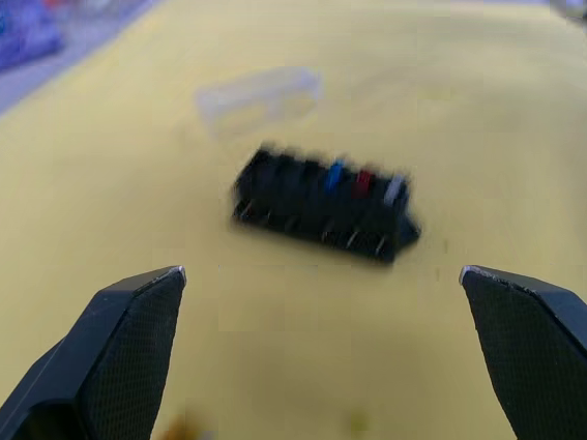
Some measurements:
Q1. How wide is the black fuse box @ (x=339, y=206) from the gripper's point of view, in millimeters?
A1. 47 mm.

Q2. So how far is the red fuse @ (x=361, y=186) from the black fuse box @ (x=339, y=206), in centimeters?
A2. 1.7 cm.

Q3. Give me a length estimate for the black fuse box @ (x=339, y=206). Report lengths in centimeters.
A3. 10.1 cm.

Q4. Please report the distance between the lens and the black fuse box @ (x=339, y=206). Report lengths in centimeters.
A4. 20.6 cm.

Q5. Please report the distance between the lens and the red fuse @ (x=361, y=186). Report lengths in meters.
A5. 0.210 m.

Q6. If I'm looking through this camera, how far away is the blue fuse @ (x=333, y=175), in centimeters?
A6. 21.6 cm.

